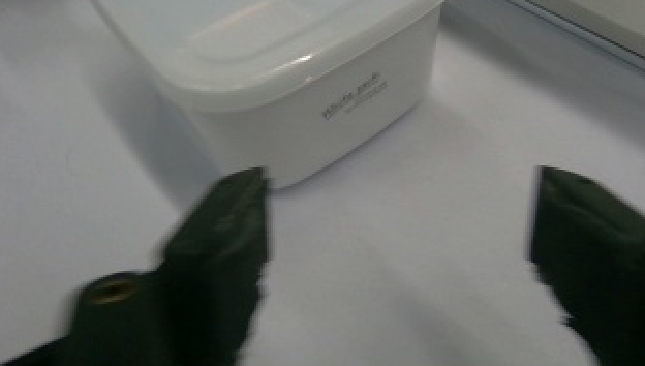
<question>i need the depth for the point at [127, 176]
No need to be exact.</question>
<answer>20 cm</answer>
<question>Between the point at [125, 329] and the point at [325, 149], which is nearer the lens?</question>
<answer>The point at [125, 329]</answer>
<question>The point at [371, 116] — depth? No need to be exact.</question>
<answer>18 cm</answer>
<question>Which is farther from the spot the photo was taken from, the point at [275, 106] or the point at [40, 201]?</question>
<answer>The point at [40, 201]</answer>
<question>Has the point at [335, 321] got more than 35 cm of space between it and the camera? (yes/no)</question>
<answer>No</answer>
